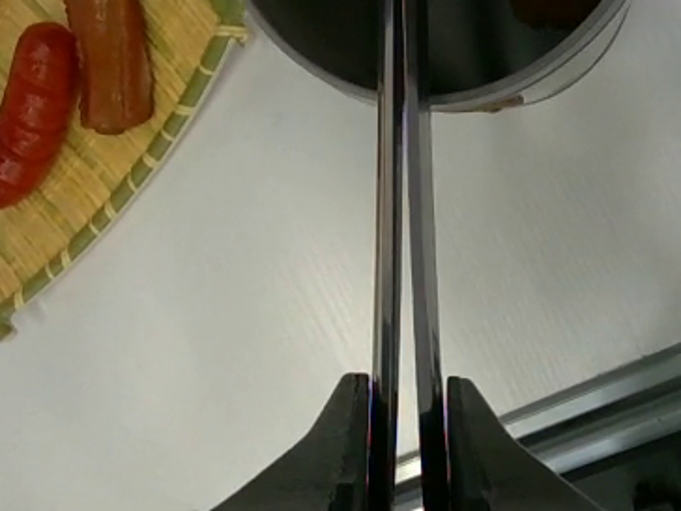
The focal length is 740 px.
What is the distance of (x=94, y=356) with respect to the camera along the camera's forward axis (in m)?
0.401

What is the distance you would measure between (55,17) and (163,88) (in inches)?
2.56

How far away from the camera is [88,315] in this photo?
0.396 metres

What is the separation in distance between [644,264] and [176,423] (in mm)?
250

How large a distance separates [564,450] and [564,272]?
8.3 cm

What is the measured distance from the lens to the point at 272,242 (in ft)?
1.166

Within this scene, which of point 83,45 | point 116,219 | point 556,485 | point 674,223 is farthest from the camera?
point 116,219

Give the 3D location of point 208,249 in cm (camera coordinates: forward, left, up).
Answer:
(36.7, 6.3, 0.2)

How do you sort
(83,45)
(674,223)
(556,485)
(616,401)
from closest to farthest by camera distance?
(556,485)
(674,223)
(616,401)
(83,45)

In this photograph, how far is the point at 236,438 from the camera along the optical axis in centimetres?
38.4

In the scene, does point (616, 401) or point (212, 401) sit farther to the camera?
point (212, 401)

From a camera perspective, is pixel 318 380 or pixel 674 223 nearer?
pixel 674 223

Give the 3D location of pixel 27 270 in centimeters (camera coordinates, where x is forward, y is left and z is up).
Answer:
(39.0, 15.8, -0.8)

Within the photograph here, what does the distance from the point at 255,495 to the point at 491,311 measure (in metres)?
0.254

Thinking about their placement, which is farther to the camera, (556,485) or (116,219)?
(116,219)

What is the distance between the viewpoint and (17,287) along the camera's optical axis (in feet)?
1.281

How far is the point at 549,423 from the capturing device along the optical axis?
33.0cm

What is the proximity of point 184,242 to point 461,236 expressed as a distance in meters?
0.137

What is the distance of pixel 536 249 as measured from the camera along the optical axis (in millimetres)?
316

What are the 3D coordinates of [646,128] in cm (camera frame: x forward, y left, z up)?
(29.3, -12.6, 5.2)

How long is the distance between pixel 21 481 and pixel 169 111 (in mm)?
240

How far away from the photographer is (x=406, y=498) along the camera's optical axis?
34.4cm

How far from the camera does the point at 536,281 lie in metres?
0.319
